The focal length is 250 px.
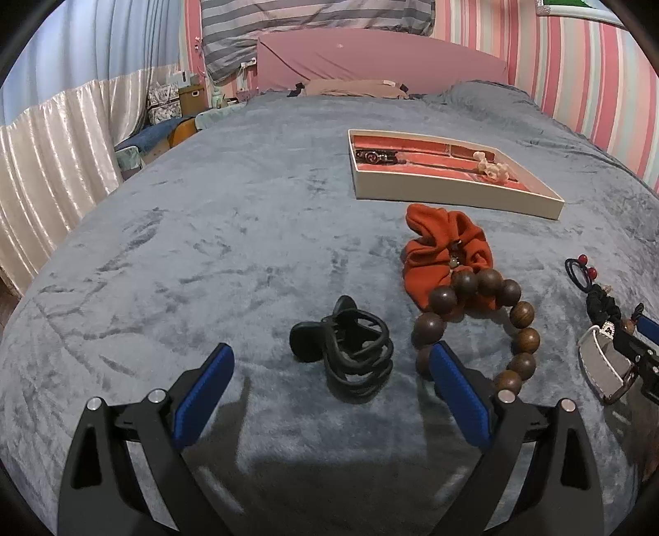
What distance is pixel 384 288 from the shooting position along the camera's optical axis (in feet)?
0.611

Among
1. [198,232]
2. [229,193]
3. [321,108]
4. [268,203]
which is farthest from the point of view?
[321,108]

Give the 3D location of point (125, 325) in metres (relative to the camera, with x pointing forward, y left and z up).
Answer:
(0.153, 0.166, -0.045)

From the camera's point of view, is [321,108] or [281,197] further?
[321,108]

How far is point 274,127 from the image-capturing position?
612 mm

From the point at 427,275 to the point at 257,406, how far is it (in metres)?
0.140

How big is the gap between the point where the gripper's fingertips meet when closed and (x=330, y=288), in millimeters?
60

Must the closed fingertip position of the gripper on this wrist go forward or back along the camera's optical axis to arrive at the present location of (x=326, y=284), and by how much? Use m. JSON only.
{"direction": "forward", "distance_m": 0.059}

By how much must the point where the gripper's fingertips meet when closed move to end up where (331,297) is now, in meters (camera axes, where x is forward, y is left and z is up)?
(0.050, -0.001, 0.015)

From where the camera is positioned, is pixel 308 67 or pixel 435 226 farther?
pixel 308 67

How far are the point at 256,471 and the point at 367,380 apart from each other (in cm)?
7.6

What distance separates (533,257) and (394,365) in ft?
0.669

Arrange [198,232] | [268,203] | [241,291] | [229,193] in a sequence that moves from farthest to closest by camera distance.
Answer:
[229,193]
[268,203]
[198,232]
[241,291]

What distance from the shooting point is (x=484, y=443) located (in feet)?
0.169

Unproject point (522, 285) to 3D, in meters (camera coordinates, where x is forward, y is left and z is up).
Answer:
(0.178, -0.170, -0.014)

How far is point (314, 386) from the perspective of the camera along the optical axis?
0.434 ft

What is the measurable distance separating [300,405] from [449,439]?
0.085 metres

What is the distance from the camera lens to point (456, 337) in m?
0.152

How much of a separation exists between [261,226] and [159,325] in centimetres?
13.6

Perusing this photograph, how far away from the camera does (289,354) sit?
0.483 feet

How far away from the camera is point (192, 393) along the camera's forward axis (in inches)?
2.82

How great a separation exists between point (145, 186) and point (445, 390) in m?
0.518

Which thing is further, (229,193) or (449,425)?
(229,193)

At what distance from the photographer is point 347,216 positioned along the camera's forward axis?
0.257 meters

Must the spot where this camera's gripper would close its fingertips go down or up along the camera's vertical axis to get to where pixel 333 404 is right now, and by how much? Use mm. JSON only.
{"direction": "down", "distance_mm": 38}

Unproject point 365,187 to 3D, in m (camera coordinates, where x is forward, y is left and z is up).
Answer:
(0.273, -0.040, 0.093)

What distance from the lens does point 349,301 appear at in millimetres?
151
